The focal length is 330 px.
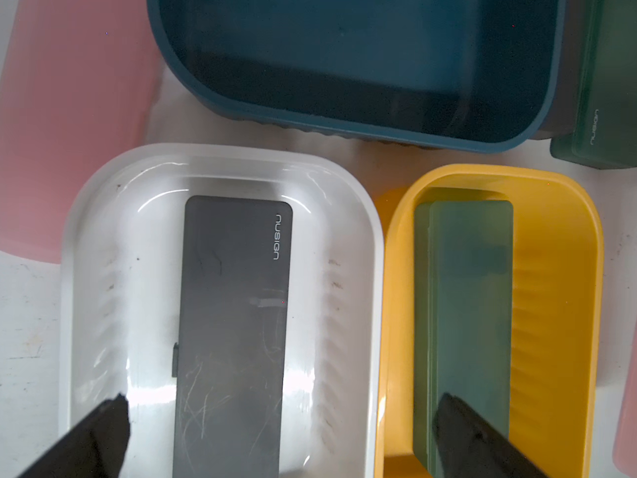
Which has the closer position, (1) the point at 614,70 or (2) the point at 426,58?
(2) the point at 426,58

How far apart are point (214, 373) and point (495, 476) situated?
16.8cm

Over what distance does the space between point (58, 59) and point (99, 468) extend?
20.3 centimetres

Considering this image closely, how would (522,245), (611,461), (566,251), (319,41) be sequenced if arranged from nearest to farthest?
(319,41) → (566,251) → (522,245) → (611,461)

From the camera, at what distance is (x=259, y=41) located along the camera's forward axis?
220mm

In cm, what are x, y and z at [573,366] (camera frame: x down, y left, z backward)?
(8.4, -17.8, -26.1)

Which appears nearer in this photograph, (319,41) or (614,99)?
(319,41)

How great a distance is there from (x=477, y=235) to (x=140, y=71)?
25.3 centimetres

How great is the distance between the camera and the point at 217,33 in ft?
0.69

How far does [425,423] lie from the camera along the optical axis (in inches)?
10.53

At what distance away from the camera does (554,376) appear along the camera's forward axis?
27.2 cm

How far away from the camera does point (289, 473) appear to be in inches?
10.06

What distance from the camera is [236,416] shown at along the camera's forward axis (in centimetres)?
21.3

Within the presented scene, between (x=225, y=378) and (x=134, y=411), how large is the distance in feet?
0.23

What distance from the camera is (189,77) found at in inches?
6.04

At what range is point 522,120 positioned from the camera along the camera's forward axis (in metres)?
0.23

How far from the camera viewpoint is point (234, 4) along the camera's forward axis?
21.2 cm

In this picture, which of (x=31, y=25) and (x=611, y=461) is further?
(x=611, y=461)

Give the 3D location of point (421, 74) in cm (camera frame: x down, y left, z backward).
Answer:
(-11.9, -7.7, -26.2)

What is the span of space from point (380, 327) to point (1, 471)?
0.25 metres

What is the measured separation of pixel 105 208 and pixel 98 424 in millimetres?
124

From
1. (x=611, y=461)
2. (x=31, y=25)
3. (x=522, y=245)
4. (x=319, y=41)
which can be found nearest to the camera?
(x=31, y=25)

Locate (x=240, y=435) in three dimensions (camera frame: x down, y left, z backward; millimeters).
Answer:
(118, 52, -215)
